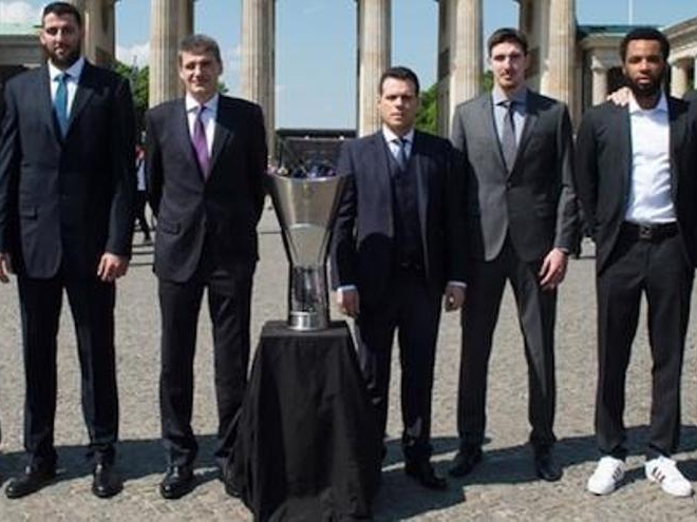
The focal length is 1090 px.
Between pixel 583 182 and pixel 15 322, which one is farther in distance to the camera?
pixel 15 322

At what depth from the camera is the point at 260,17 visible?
57.8 metres

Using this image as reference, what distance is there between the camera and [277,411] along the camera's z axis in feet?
21.2

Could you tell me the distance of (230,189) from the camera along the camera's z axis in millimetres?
7022

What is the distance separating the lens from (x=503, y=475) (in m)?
7.33

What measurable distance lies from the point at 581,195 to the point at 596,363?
4.53m

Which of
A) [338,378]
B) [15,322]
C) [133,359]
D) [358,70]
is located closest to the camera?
[338,378]

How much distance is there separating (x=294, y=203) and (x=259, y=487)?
1679 mm

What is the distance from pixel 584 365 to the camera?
449 inches

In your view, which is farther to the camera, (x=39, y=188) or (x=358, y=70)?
(x=358, y=70)

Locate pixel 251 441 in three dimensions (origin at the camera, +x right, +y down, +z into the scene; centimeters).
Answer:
(-57, 107, 644)

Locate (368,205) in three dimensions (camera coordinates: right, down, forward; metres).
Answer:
(0.13, -0.36, 7.01)

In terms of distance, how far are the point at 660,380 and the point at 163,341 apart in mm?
3306

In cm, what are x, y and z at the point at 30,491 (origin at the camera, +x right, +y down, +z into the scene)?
(-201, 146, 687)

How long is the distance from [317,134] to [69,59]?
239 ft

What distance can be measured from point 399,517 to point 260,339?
4.43 ft

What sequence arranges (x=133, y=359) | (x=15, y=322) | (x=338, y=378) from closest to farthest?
1. (x=338, y=378)
2. (x=133, y=359)
3. (x=15, y=322)

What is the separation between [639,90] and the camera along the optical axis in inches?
275

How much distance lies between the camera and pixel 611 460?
7.14 m

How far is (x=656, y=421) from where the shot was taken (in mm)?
7207

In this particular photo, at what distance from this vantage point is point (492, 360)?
1175 cm

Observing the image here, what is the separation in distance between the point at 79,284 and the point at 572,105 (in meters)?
57.5

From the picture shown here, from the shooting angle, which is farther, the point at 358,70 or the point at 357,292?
the point at 358,70
